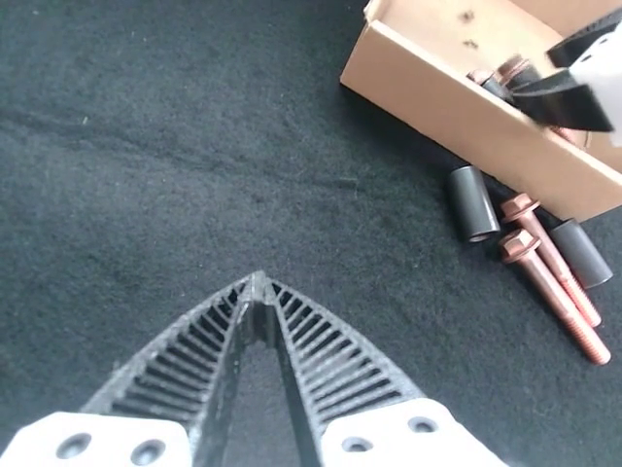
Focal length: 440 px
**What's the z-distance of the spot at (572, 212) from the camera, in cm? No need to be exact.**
In camera coordinates, the spot at (572, 212) has a depth of 21 centimeters.

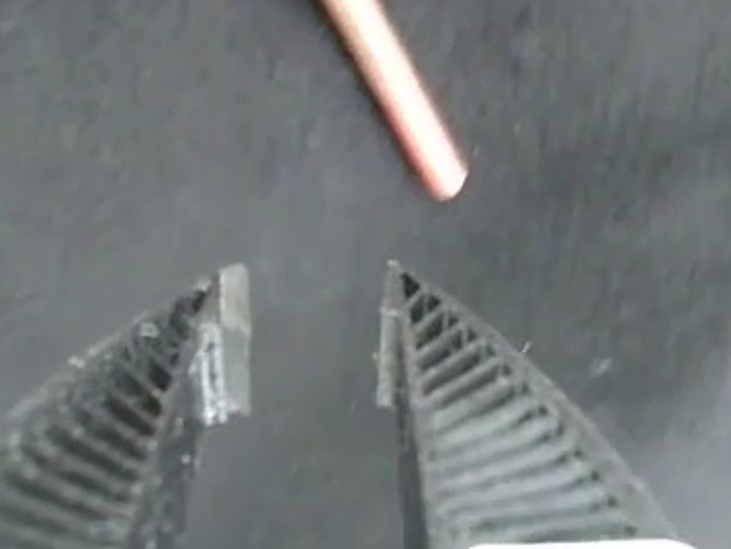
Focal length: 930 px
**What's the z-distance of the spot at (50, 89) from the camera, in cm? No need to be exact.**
In camera coordinates, the spot at (50, 89) has a depth of 17 centimeters.

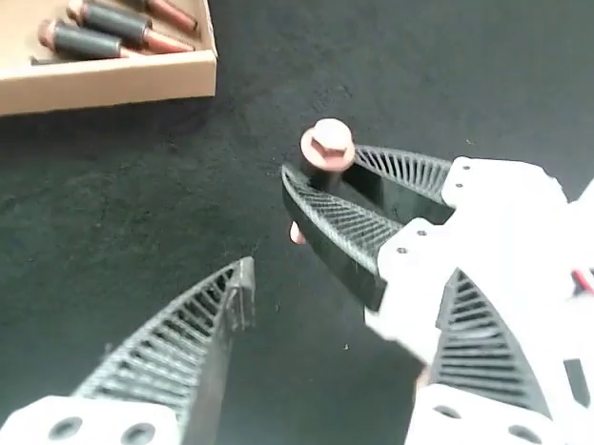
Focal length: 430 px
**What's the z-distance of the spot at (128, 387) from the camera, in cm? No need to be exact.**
In camera coordinates, the spot at (128, 387) has a depth of 8 centimeters.

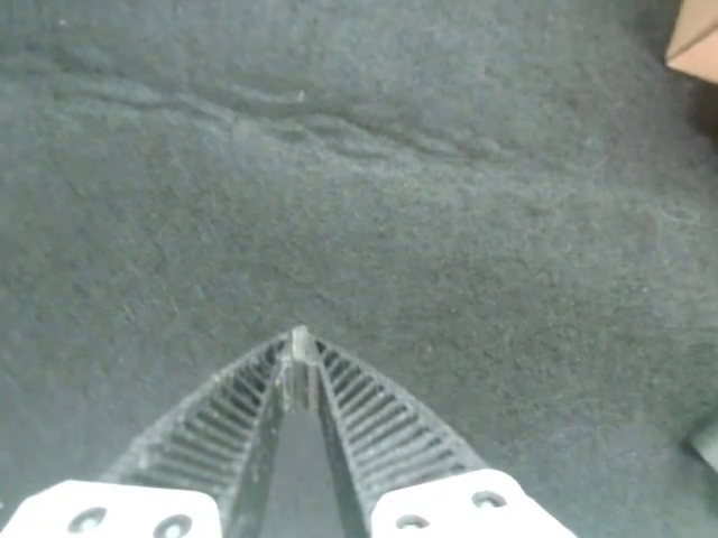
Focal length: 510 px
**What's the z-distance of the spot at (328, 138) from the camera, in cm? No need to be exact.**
In camera coordinates, the spot at (328, 138) has a depth of 15 centimeters.

